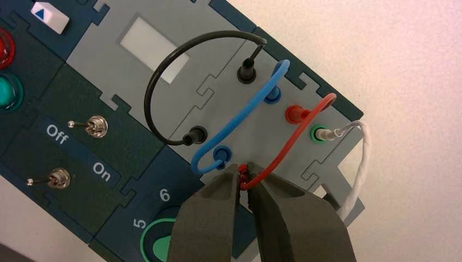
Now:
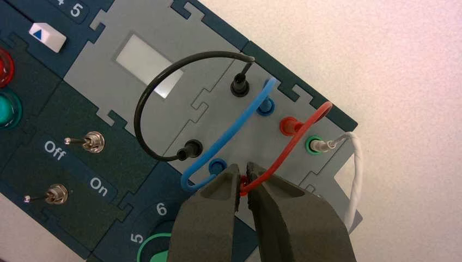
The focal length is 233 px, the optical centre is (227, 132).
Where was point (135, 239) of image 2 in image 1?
[138, 225]
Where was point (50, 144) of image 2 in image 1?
[53, 128]
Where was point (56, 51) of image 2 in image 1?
[59, 32]
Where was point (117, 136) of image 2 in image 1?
[121, 121]
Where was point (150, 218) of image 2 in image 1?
[153, 203]
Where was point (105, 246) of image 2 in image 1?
[107, 231]
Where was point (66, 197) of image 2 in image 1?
[69, 181]
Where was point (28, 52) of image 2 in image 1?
[30, 32]
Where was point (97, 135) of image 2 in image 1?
[101, 120]
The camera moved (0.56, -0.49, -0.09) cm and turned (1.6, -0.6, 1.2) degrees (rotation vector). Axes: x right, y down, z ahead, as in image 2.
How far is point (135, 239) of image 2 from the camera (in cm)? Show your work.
In image 1: (138, 225)
Lens distortion: small
With the camera's turn undone = (138, 225) rotated by (-1.6, 0.6, -1.2) degrees = (142, 234)
Shift in x = 142 - 135 = 7 px, too small to triangulate
Depth ~ 18.3 cm
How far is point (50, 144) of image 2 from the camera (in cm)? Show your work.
In image 1: (53, 128)
Lens distortion: small
With the camera's turn undone = (53, 128) rotated by (-1.6, 0.6, -1.2) degrees = (57, 138)
Shift in x = 57 - 50 = 7 px, too small to triangulate
Depth ~ 18.3 cm
